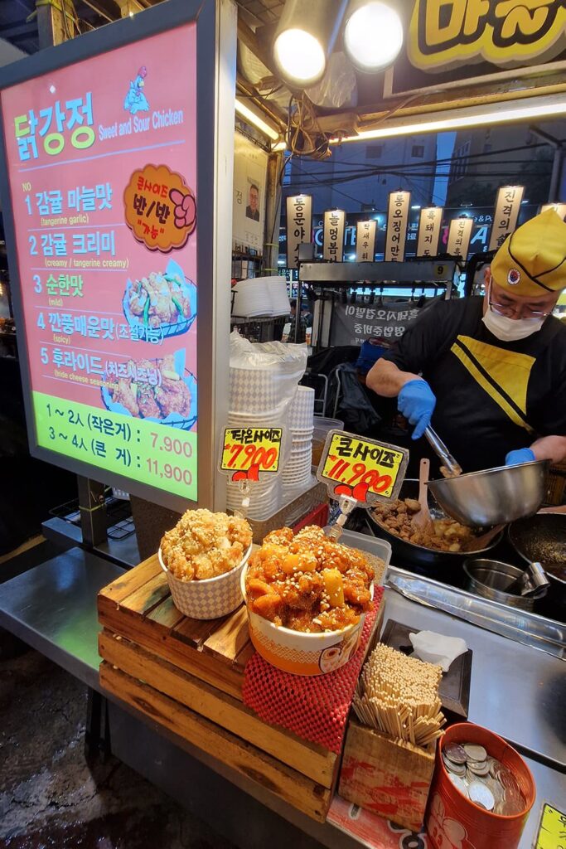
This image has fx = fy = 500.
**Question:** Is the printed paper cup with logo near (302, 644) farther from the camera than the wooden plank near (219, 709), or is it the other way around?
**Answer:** the wooden plank

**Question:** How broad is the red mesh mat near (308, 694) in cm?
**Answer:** 14.7 centimeters

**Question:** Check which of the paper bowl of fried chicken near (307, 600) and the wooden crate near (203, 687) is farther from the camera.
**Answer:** the wooden crate

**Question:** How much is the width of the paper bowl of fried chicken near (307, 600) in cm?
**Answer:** 14.4 centimeters

